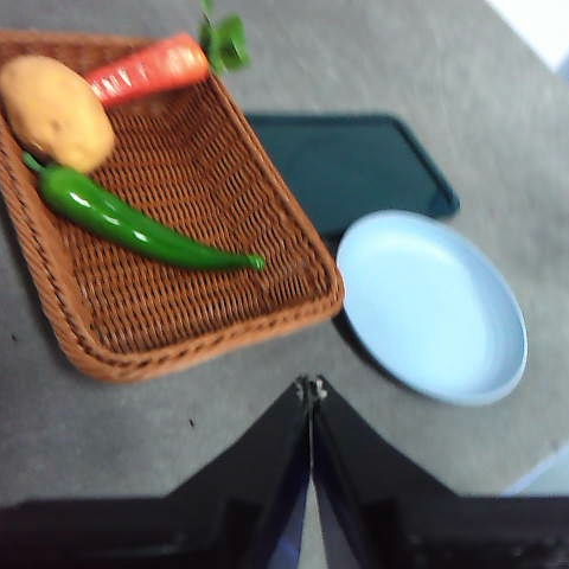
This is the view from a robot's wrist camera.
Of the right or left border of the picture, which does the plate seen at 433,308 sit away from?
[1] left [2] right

1

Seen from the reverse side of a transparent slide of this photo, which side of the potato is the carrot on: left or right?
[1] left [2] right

1

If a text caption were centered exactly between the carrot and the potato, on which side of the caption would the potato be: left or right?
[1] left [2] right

1

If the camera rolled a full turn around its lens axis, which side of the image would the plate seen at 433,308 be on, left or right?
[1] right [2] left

1

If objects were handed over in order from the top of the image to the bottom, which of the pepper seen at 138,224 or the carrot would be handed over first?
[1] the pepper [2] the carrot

2

